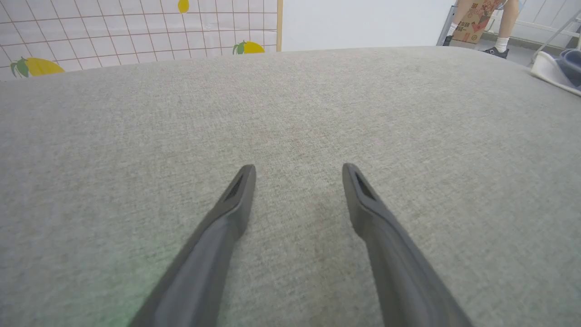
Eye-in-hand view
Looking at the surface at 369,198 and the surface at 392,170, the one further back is the surface at 392,170.
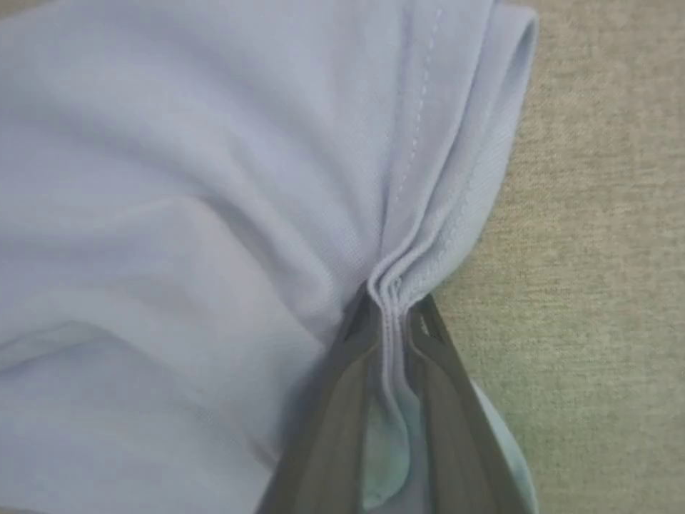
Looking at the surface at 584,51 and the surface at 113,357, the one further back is the surface at 113,357.
